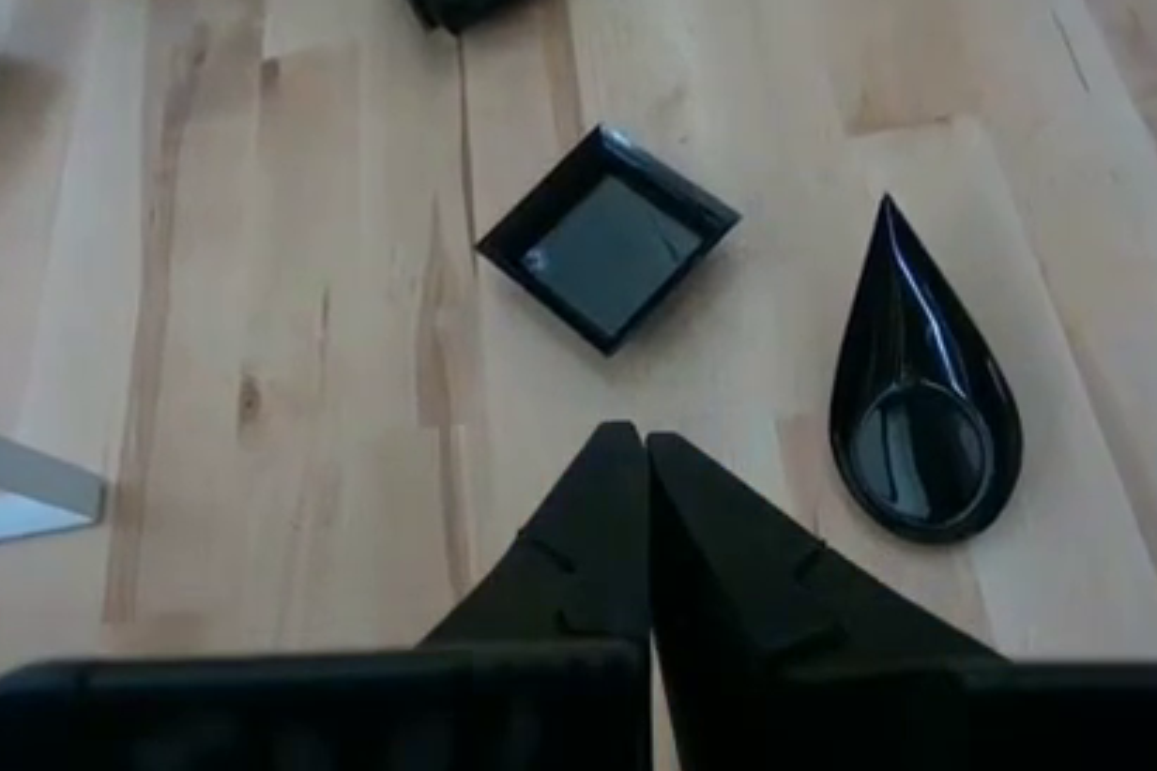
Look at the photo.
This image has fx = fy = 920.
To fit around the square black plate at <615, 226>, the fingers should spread 6 cm.
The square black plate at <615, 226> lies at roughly 30 cm from the camera.
